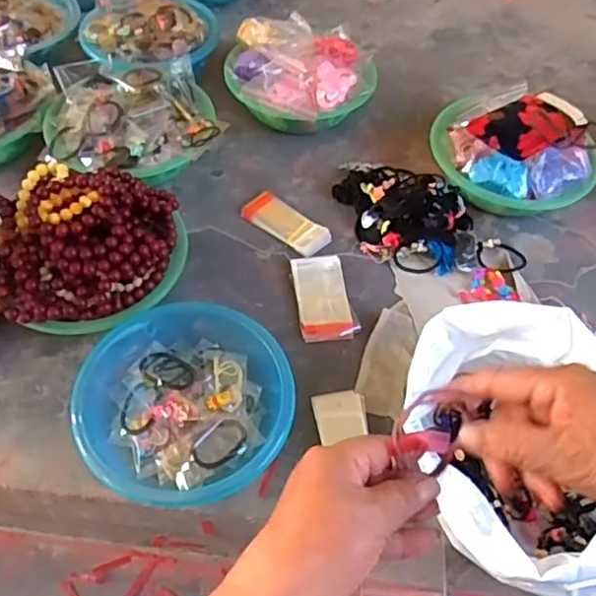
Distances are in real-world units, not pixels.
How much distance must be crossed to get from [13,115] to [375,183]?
53.8 centimetres

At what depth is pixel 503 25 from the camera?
4.026ft

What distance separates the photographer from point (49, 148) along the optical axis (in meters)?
0.841

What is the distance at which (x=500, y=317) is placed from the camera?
628 mm

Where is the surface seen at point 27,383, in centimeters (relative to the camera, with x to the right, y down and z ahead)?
(-32.1, 10.1, 70.7)

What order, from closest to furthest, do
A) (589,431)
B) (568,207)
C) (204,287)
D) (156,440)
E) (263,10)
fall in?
1. (589,431)
2. (156,440)
3. (204,287)
4. (568,207)
5. (263,10)

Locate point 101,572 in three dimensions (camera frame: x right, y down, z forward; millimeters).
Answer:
(-250, 350, 757)

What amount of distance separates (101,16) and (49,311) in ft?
2.001

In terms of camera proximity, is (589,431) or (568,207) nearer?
(589,431)

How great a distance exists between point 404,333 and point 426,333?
0.451 feet

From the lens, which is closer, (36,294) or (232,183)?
(36,294)

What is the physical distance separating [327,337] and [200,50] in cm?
55.7

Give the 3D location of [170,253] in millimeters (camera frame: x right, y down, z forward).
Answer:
(-155, -54, 735)

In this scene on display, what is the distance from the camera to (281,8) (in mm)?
1228

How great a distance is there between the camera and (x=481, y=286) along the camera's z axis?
31.69 inches

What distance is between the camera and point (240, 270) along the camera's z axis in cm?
82.1

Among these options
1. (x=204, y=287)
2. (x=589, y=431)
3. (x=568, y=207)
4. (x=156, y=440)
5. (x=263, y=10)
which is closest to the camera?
(x=589, y=431)

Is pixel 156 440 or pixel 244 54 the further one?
pixel 244 54

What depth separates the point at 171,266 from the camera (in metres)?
0.735

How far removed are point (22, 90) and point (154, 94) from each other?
198mm

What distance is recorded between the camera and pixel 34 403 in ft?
2.267

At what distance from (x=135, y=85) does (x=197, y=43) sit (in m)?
0.165

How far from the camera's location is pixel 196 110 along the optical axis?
2.926ft
